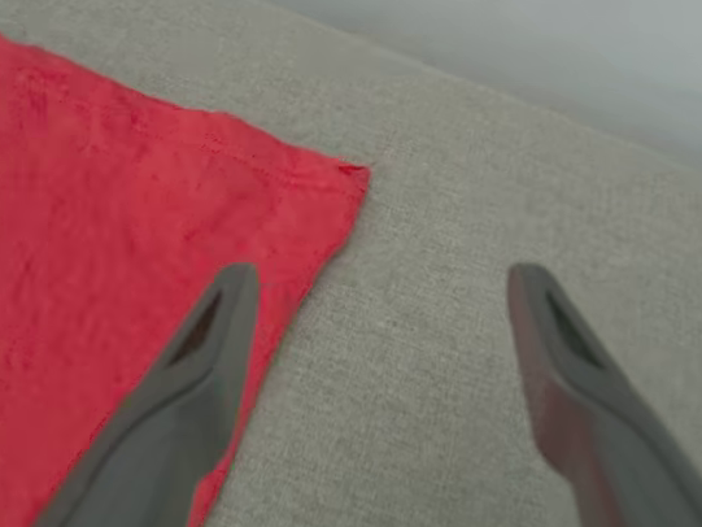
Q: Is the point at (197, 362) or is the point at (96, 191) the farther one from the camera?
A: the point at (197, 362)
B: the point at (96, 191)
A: B
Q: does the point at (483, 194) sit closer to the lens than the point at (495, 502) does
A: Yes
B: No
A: B
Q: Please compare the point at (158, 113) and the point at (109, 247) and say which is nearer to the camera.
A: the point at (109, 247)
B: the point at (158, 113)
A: A
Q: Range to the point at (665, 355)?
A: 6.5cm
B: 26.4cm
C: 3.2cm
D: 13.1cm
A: B
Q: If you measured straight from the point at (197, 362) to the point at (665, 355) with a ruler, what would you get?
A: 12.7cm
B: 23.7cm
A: B
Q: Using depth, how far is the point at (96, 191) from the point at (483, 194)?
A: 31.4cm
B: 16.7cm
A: B
